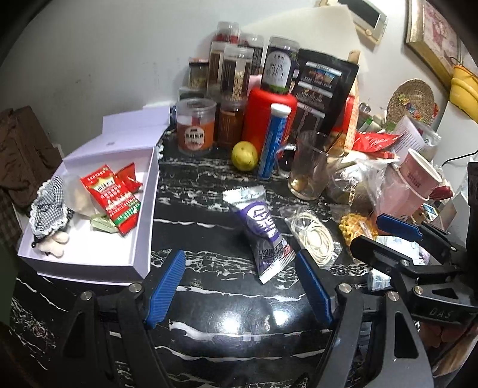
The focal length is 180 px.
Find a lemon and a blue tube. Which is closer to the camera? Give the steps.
Lemon: pixel (245, 155), depth ≈ 33.2 cm
Blue tube: pixel (273, 140), depth ≈ 29.6 cm
Comparison: 29.6 < 33.2
Closer: blue tube
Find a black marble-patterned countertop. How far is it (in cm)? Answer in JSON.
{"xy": [209, 298], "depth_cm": 19.5}
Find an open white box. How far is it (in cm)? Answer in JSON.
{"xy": [143, 215], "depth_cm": 21.0}
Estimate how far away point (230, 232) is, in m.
0.265
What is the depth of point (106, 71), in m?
0.370
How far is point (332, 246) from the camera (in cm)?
25.3
